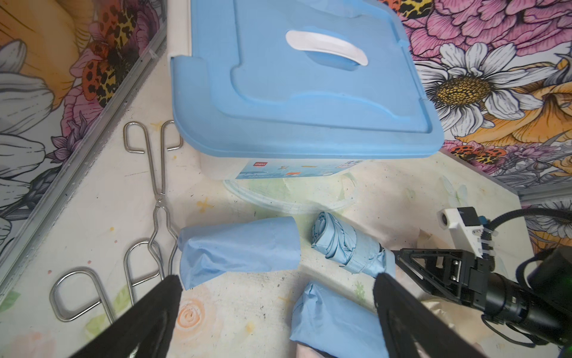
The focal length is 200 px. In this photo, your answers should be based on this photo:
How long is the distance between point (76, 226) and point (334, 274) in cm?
36.9

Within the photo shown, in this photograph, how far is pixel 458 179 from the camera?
58.3cm

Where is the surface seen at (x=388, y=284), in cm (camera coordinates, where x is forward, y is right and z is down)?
(8.5, 4.6, 4.4)

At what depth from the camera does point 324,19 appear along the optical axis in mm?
244

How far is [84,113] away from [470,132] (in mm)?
862

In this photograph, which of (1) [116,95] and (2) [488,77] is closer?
(1) [116,95]

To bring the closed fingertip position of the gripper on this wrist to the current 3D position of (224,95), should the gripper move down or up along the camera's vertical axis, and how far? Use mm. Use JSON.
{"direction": "up", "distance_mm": 109}

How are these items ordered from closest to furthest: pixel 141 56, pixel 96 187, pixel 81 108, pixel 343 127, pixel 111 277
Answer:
pixel 343 127, pixel 111 277, pixel 96 187, pixel 81 108, pixel 141 56

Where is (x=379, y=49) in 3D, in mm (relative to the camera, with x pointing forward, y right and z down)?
(275, 136, -160)

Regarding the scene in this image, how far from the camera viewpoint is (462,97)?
48.0cm

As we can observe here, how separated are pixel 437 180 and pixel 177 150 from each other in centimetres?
63.1

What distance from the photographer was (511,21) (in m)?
0.343

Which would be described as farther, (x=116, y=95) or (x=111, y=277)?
(x=116, y=95)

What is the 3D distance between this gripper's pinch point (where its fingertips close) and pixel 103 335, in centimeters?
6.4

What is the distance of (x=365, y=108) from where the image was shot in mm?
225

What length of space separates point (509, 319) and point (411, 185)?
0.269 m

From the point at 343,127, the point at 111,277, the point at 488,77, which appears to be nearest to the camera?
the point at 343,127

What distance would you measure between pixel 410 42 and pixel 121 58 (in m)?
0.534

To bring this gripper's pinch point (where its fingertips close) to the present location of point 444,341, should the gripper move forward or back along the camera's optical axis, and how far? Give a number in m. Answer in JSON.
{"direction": "back", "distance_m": 0.036}

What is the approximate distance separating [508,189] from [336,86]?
3.090 ft

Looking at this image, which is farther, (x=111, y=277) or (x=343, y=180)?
(x=343, y=180)

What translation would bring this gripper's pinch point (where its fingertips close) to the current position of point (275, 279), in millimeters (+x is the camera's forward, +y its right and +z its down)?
(213, -7, 103)

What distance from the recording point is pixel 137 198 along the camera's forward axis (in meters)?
0.272

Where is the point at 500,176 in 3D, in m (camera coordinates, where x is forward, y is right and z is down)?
(0.685, 0.758, 0.011)

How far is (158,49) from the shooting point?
0.398 m

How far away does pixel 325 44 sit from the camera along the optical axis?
0.228 meters

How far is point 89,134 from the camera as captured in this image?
1.016ft
